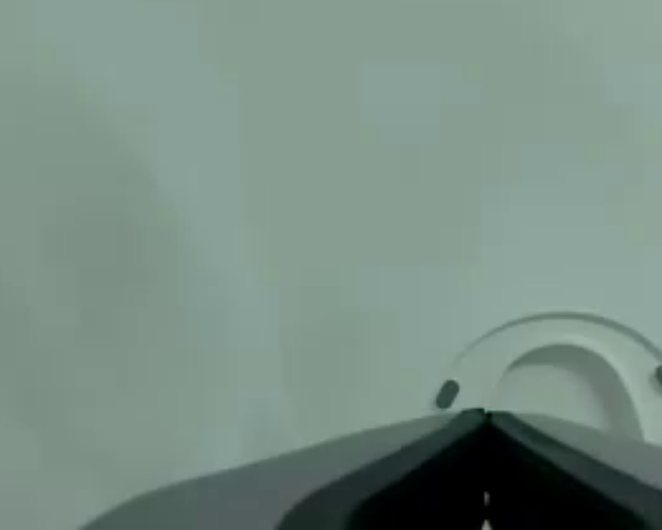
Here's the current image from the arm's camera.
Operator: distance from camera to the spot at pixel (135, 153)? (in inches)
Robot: 22.6 inches
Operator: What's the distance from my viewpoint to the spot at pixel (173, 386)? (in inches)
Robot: 25.1 inches
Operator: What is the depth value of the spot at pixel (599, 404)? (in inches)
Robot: 14.5 inches
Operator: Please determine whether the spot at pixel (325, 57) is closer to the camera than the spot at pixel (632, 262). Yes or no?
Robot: No
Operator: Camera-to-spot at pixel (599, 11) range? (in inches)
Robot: 18.0 inches
